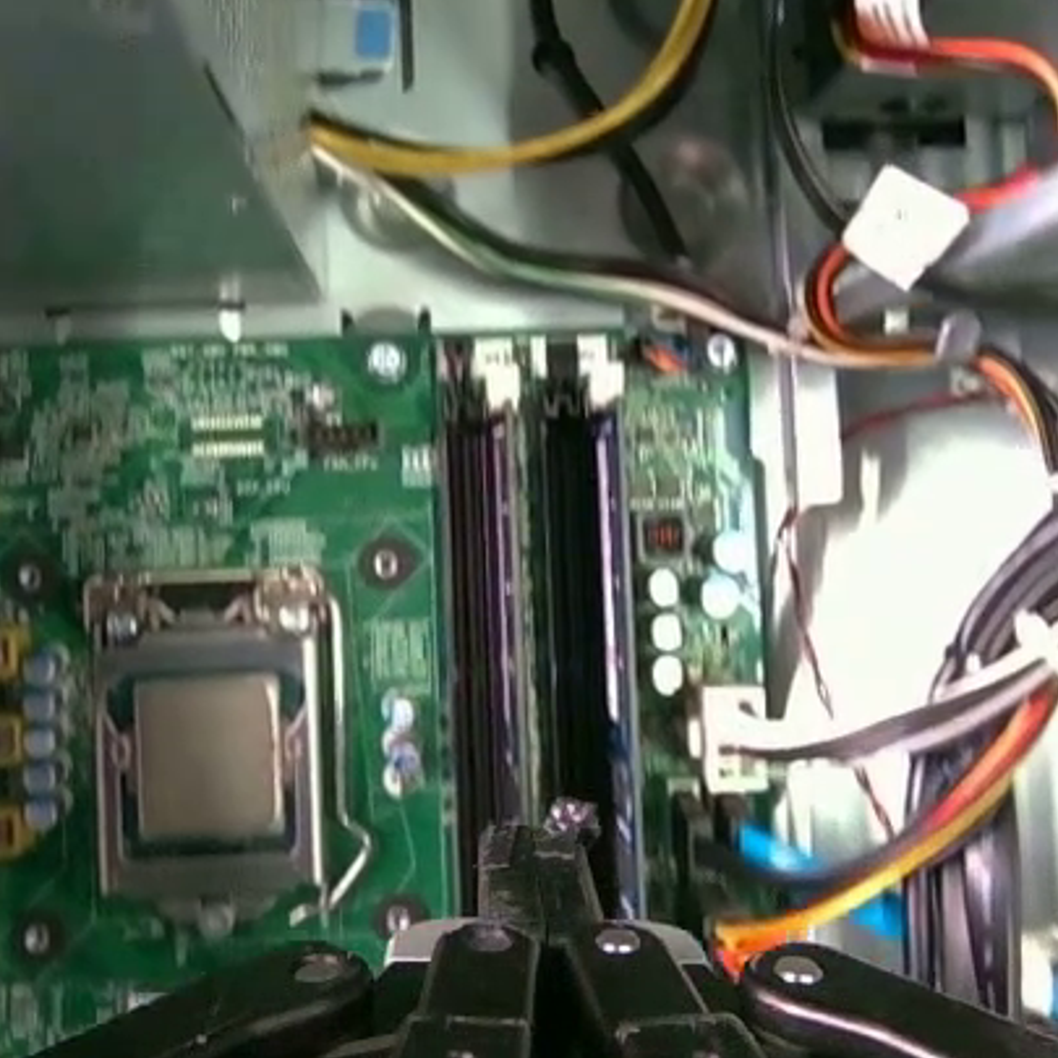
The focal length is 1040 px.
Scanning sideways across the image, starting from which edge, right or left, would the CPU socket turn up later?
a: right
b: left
a: right
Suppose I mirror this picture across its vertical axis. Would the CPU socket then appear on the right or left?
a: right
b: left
a: right
